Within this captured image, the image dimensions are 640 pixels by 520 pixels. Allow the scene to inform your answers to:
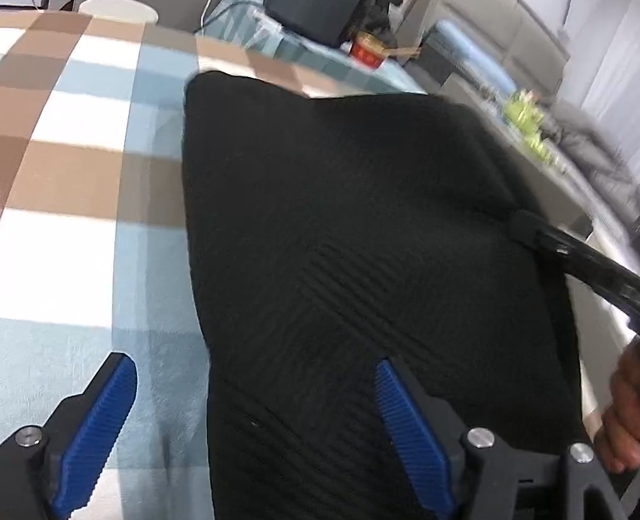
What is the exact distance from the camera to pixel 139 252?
0.604ft

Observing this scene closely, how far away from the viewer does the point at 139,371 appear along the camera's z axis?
0.486 ft

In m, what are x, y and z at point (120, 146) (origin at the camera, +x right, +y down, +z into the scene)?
(-0.130, -0.077, 0.222)

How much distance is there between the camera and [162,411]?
0.143m

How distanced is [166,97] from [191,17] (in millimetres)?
1296

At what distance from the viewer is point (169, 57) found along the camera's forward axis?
340 millimetres

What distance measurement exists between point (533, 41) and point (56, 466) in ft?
12.251

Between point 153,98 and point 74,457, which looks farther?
point 153,98

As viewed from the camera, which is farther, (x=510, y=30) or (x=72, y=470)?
(x=510, y=30)

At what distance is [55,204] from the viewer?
171mm

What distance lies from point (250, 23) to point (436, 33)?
182.2cm

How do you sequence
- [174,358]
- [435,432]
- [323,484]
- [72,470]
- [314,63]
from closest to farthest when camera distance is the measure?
[72,470] < [435,432] < [323,484] < [174,358] < [314,63]

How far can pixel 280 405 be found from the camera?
0.142 m

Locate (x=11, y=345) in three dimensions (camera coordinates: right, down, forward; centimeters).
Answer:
(-12.7, 3.7, 12.0)

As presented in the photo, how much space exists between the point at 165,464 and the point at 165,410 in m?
0.025

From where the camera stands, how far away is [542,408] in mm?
184

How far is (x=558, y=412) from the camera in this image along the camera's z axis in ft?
0.600

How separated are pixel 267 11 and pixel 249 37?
11.5 cm

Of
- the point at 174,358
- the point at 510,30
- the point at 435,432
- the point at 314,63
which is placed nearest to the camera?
the point at 435,432

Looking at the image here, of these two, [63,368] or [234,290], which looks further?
[234,290]

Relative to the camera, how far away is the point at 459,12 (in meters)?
2.220

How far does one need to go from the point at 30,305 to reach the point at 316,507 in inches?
5.83

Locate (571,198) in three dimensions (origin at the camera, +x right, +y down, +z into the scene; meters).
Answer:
(0.725, -0.166, 0.910)
